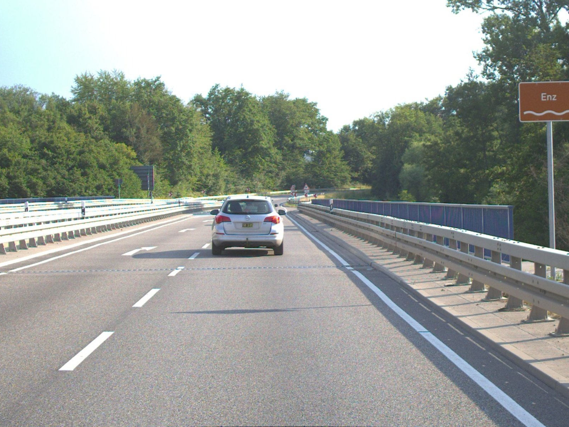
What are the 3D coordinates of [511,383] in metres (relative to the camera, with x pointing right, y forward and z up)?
(1.82, 9.78, -1.35)

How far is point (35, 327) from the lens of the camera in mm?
13631

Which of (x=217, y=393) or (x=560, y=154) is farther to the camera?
(x=560, y=154)

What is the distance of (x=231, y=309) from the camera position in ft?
52.4

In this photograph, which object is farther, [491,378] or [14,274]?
[14,274]

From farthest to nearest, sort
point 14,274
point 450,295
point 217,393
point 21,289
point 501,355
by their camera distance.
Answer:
point 14,274 > point 21,289 > point 450,295 > point 501,355 > point 217,393

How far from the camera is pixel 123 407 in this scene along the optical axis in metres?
8.54

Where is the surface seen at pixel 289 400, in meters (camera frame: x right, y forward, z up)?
(0.04, 8.93, -1.36)

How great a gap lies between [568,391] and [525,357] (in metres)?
1.66

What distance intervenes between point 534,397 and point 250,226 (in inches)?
777

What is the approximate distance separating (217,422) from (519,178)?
6023 cm

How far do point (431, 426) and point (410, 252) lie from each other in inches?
751

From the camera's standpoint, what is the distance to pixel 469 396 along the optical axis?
9115 millimetres

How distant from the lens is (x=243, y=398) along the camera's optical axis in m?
9.01

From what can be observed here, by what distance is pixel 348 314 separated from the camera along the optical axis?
15339mm

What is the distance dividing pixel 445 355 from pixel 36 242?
22.0 meters

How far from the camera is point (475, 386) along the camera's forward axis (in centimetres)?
967

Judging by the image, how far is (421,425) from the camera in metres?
8.06

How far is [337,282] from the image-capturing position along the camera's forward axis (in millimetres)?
20299

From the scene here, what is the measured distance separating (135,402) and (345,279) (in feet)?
40.5

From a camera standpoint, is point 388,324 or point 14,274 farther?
point 14,274

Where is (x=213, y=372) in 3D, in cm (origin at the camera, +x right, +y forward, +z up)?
(-59, 1026, -133)

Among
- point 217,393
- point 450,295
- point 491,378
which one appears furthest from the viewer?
point 450,295
